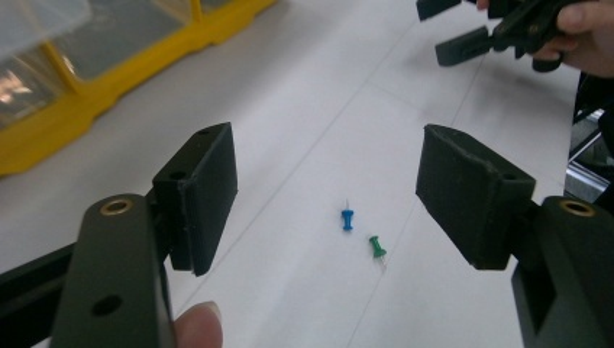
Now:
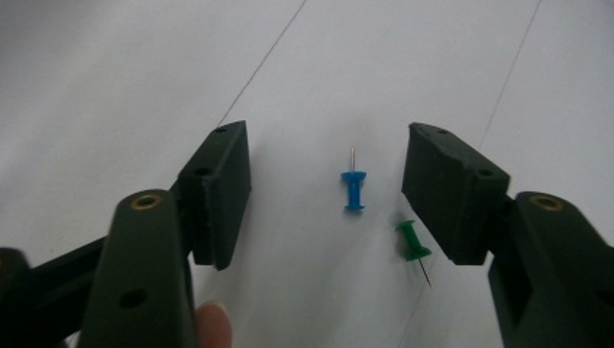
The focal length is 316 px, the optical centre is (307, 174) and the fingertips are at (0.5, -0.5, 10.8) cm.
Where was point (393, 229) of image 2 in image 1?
[367, 242]
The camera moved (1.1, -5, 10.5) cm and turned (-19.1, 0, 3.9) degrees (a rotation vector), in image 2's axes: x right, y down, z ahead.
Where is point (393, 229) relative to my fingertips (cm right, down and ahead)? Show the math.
Match in image 1: (367, 242)
Lens distortion: small
Without the rotation = (367, 242) rotated by (19.1, 0, -3.9) degrees = (367, 131)
Parallax in y = 131 - 229 = -98 px
Pixels from centre = 131 - 174 = -43 px
Depth = (focal length * move down - pixels from centre * move ahead) / parallax = (316 * (-5) - (-43) * 10.5) / (-98) = (-1580 - (-451.5)) / (-98) = -1128.5 / (-98) = 11.5 cm
Right of the camera = (x - centre x) * depth / focal length = (393 - 307) * 11.5 / 316 = 3.1 cm
Down from the camera = (y - centre y) * depth / focal length = (229 - 174) * 11.5 / 316 = 2.0 cm
From the fingertips = (right, down, depth) - fingertips = (3.1, 2.0, 11.5) - (0.5, -0.5, 10.8) = (2.6, 2.5, 0.7) cm
Would the fingertips close on that exact spot? no
